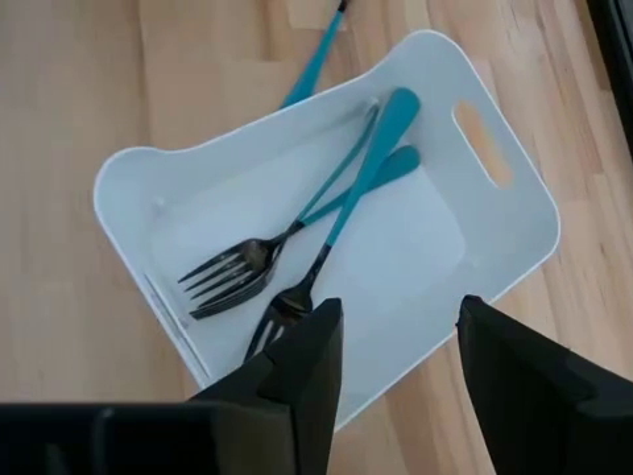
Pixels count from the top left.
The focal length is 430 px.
right shift needed to reach the blue-handled fork at (290, 308)? Answer yes or no. -> no
Is the white tray at (449, 236) to the gripper's left or to its right? -> right
How much further along its pointing direction must the tool tip go to reach the level of the blue-handled fork at (290, 308) in cm? -> 11.9
